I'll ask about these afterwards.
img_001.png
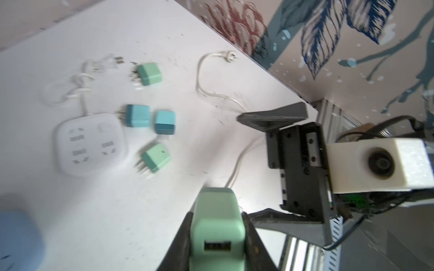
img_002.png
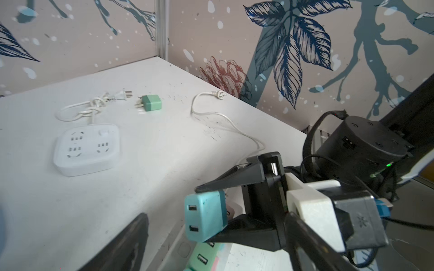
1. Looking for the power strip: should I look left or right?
left
